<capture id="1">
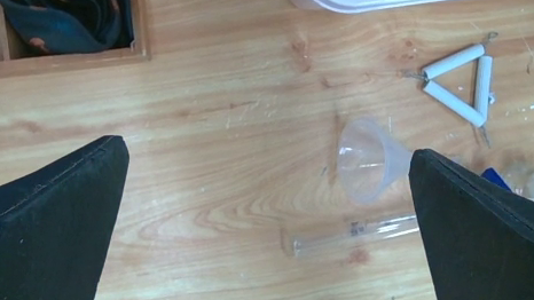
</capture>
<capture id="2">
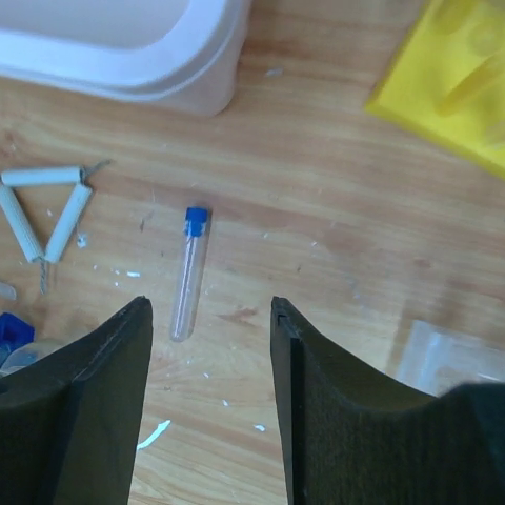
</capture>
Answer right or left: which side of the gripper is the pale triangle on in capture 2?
left
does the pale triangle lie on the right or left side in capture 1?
right
